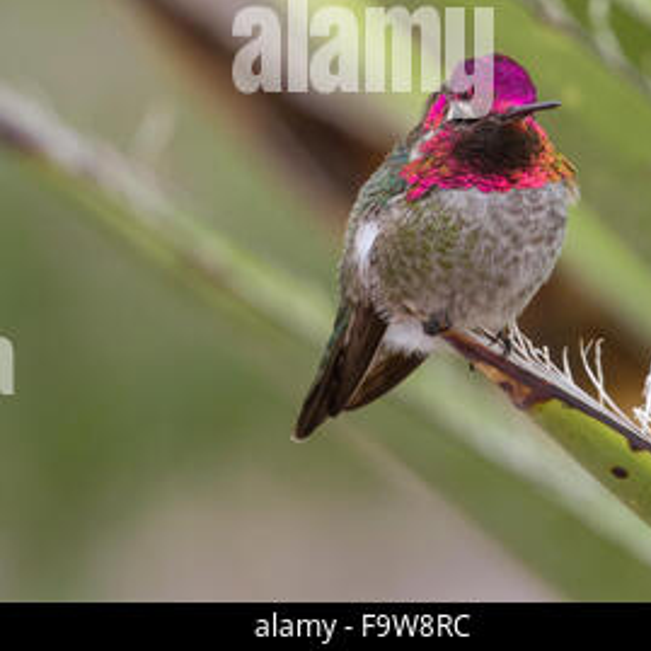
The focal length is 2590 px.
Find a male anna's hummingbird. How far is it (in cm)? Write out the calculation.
Pixel: (446, 235)
Endpoints: (306, 434), (533, 85)
Apparent span = sqrt((533 - 306)^2 + (434 - 85)^2) = 416 px
True span: about 8.0 cm
Depth = focal length * true span / apparent span = 2590 * 8.0 / 416 = 49.8 cm
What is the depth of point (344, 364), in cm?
51.0
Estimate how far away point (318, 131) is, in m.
0.662
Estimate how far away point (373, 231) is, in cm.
51.4
